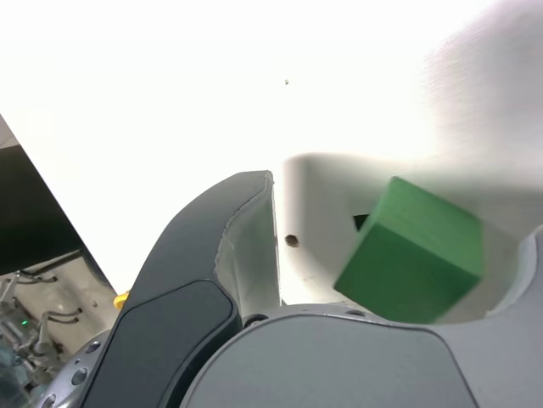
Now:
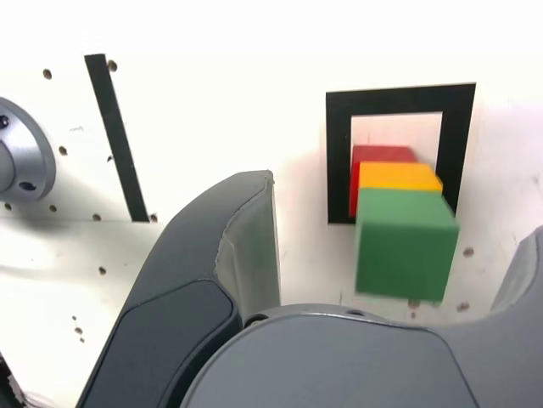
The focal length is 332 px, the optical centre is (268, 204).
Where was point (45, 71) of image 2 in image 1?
[289, 239]
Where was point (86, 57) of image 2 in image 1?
[356, 219]
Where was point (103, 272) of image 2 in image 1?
out of view
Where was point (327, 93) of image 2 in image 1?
out of view
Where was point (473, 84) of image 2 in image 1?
out of view
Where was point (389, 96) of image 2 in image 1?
out of view
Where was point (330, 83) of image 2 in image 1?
out of view
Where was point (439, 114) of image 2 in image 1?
out of view
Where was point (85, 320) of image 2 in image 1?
out of view
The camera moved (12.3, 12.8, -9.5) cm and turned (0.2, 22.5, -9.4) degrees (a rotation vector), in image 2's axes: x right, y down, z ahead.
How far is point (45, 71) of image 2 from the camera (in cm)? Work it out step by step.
Match in image 1: (289, 239)
Lens distortion: small
Without the rotation = (289, 239) rotated by (-0.2, -22.5, 9.4) degrees = (148, 234)
Shift in y = 234 - 71 = 163 px
Pixels from centre = 234 - 204 = 30 px
Depth = (focal length * move down - pixels from centre * move ahead) / shift = (332 * 12.8 - 30 * (-9.5)) / 163 = (4249.6 - (-285)) / 163 = 4534.6 / 163 = 27.8 cm
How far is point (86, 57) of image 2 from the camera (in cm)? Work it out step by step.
Match in image 1: (356, 219)
Lens distortion: small
Without the rotation = (356, 219) rotated by (-0.2, -22.5, 9.4) degrees = (220, 223)
Shift in y = 223 - 57 = 166 px
Pixels from centre = 223 - 204 = 19 px
Depth = (focal length * move down - pixels from centre * move ahead) / shift = (332 * 12.8 - 19 * (-9.5)) / 166 = (4249.6 - (-180.5)) / 166 = 4430.1 / 166 = 26.7 cm
